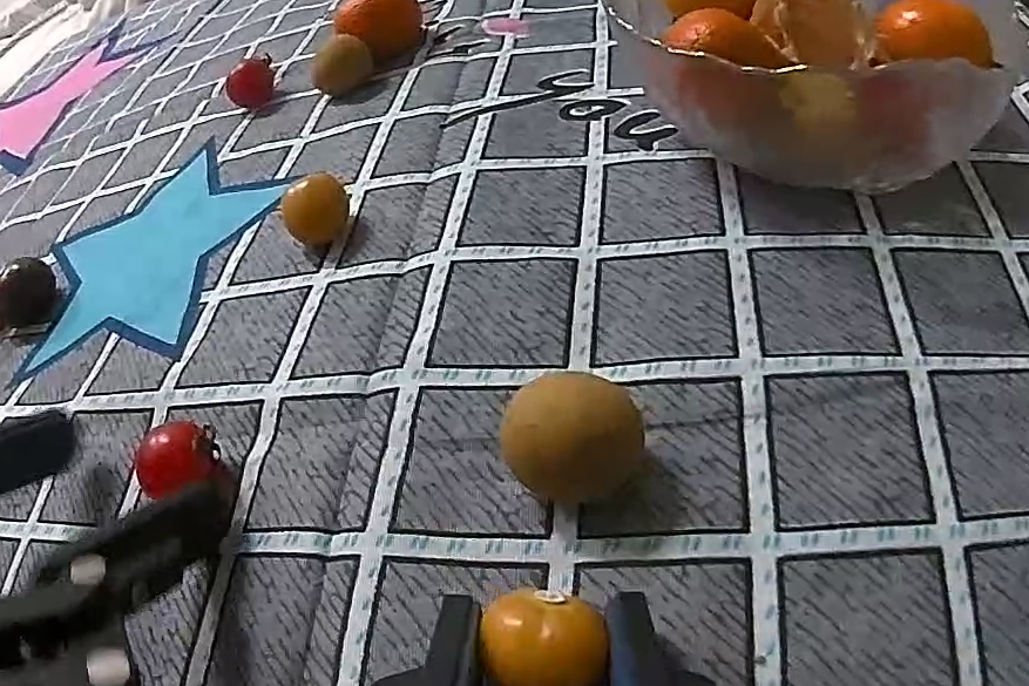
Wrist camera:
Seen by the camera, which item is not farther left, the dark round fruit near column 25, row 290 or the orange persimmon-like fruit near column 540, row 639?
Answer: the orange persimmon-like fruit
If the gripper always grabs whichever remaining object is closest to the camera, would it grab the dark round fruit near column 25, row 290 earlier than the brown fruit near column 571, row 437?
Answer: no
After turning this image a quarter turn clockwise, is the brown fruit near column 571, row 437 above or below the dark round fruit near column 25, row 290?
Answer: below
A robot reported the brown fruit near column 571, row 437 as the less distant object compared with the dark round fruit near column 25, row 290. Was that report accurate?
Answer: yes
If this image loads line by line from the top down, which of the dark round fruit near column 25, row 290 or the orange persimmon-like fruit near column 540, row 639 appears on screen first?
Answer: the dark round fruit
